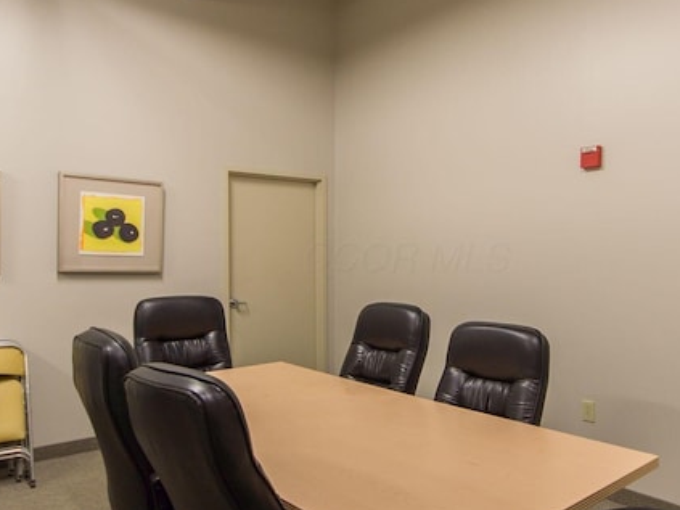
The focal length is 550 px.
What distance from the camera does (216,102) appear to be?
450cm

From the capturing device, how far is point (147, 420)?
4.26 feet

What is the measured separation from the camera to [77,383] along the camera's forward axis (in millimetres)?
2146

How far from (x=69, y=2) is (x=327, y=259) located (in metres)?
2.67

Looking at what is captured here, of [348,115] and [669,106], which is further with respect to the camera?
[348,115]

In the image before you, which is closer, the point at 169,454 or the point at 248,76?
the point at 169,454

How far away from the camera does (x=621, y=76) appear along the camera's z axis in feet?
9.41

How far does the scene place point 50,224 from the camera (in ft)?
12.8

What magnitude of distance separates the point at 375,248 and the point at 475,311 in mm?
1178

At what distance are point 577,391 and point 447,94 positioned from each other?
7.32ft

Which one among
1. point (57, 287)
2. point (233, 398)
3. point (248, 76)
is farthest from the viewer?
point (248, 76)

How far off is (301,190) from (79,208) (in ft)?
5.77

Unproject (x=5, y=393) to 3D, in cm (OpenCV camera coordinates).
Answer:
(-196, 82, 355)

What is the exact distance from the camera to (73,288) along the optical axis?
3973mm

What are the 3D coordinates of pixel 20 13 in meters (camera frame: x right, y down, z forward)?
(-2.01, -1.53, 3.81)

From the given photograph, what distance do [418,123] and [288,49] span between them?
1421mm

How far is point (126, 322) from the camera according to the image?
4.15 m

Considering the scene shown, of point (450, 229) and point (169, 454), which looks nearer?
point (169, 454)

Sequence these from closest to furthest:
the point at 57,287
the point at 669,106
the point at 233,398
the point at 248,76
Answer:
the point at 233,398 < the point at 669,106 < the point at 57,287 < the point at 248,76

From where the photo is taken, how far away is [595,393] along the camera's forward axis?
9.82ft

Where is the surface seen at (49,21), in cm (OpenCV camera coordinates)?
(-188, -153, 390)

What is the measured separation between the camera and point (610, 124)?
2.92 metres

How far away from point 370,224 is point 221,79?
164cm
